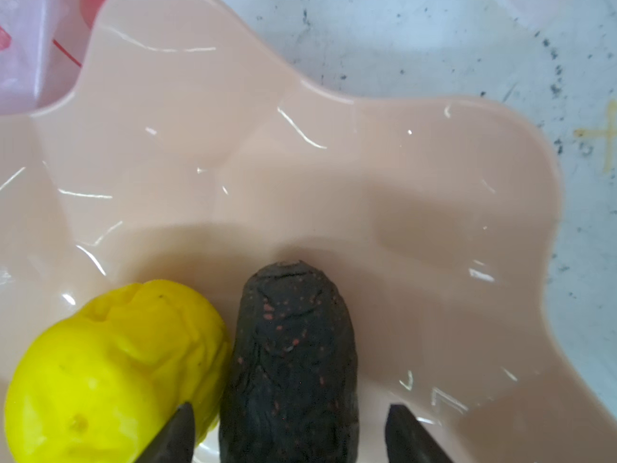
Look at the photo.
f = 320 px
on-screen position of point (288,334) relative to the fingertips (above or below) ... above
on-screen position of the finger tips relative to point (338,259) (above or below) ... below
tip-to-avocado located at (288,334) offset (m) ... 0.000 to the right, 0.020 up, 0.013 forward
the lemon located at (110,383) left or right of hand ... left
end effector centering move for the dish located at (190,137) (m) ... 0.033 to the left, 0.068 up
